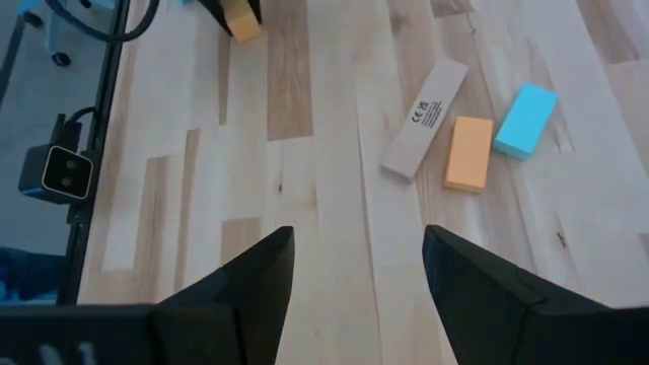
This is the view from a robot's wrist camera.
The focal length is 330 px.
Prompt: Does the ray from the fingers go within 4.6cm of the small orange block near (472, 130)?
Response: no

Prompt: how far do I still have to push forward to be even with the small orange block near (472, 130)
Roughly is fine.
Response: 18cm

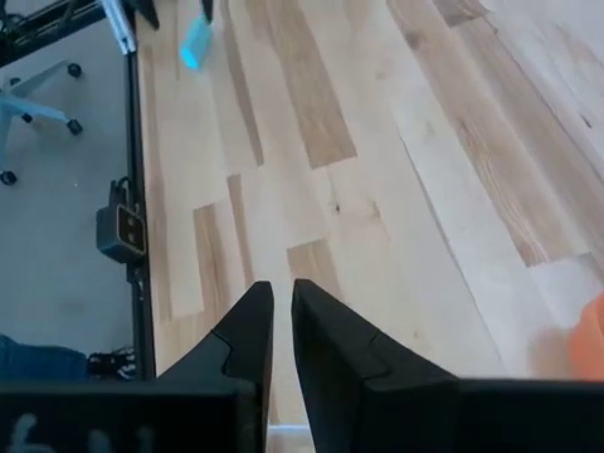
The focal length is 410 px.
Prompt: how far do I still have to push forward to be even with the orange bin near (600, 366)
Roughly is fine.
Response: 9cm

